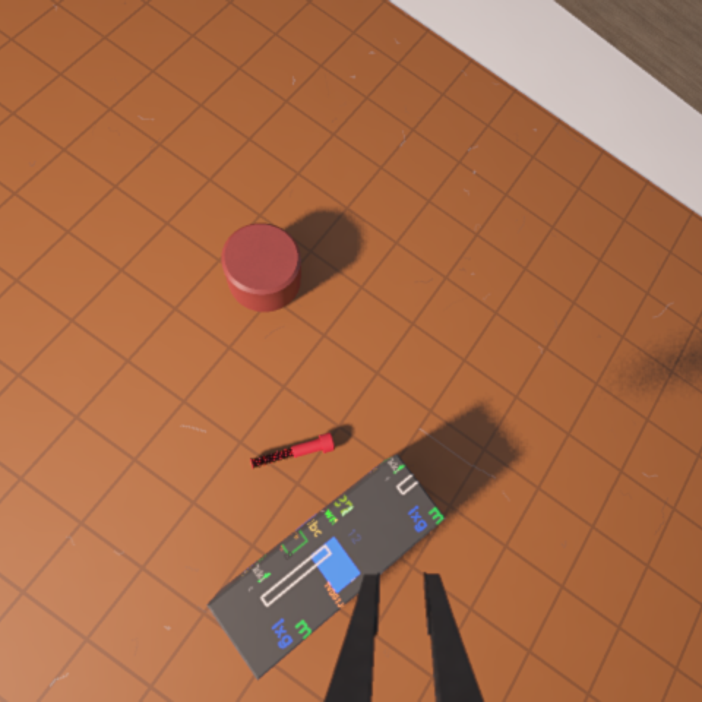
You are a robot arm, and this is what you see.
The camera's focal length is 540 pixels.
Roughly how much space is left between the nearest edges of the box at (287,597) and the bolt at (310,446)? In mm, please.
16

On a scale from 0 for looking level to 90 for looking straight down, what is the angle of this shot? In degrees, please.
74

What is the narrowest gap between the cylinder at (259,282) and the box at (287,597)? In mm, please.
78

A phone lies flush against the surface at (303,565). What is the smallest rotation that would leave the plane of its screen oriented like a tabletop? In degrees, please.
0

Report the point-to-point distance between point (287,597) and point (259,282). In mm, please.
114

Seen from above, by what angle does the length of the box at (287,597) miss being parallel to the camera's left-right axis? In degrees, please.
37

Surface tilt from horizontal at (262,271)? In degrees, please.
0

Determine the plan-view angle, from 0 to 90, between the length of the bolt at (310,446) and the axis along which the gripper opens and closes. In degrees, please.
16

